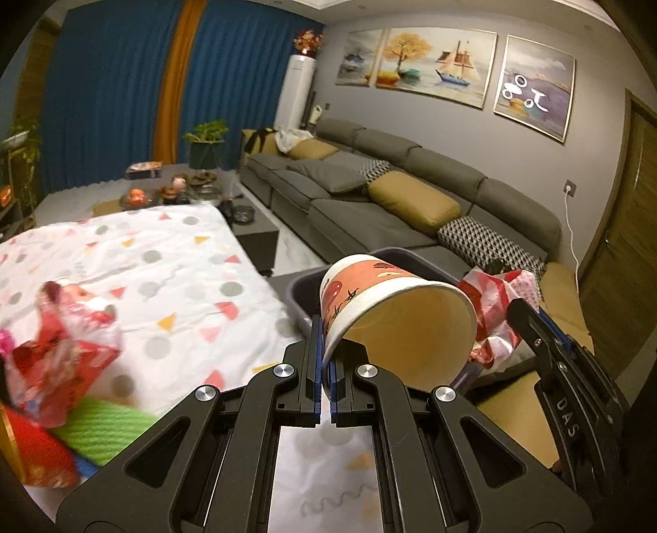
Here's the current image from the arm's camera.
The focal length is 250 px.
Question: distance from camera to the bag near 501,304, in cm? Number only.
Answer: 13.9

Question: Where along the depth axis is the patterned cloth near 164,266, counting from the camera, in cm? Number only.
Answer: 32.3

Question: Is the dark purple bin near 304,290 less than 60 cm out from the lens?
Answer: Yes.

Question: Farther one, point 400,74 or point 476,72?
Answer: point 400,74

